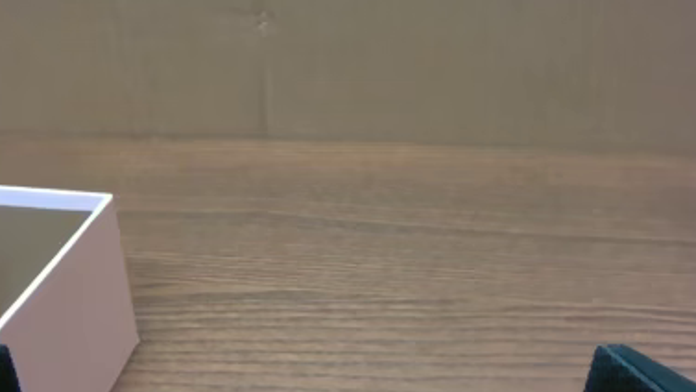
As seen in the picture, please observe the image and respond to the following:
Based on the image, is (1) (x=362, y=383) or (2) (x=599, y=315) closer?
(1) (x=362, y=383)

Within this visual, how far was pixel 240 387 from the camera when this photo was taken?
1.107 feet

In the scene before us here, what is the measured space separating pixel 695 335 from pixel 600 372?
34.7 cm

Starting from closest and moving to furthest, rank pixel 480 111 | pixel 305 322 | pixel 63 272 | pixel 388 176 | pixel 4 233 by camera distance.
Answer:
pixel 63 272 → pixel 4 233 → pixel 305 322 → pixel 388 176 → pixel 480 111

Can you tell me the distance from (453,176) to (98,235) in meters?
0.356

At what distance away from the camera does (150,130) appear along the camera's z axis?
0.638 meters

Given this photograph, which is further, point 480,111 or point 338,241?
point 480,111

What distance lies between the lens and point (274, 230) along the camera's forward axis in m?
0.482

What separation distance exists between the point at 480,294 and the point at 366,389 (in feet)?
0.386

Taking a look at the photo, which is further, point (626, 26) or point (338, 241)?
point (626, 26)

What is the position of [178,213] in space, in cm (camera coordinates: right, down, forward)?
(-14.5, 1.5, 50.1)

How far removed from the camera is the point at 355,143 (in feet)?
2.075

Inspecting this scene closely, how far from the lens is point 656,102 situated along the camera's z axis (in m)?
0.608

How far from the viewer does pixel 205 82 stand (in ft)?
1.997

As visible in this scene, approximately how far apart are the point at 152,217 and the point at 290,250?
0.128 metres

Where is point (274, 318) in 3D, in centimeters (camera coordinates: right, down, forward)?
(-4.9, 7.9, 39.0)

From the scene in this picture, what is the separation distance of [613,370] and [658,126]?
599 millimetres

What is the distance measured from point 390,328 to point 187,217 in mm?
205

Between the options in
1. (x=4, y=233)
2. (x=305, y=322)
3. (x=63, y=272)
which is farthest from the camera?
(x=305, y=322)

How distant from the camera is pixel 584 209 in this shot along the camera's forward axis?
522mm

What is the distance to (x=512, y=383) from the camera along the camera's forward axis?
35.0 centimetres

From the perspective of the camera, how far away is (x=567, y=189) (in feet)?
1.822

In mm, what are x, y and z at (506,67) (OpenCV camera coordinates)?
(153, -126, 594)
